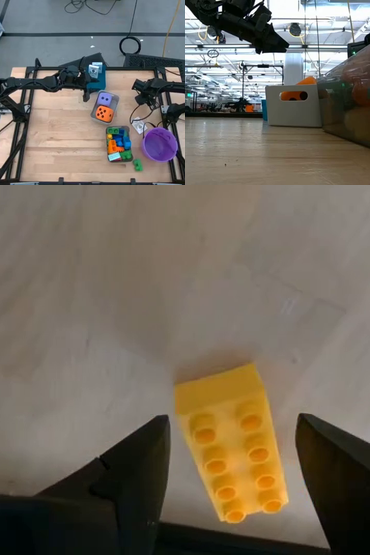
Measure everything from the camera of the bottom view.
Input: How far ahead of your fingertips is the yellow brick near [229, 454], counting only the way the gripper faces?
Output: 1.3 cm
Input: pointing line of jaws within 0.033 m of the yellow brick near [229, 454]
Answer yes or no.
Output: Yes
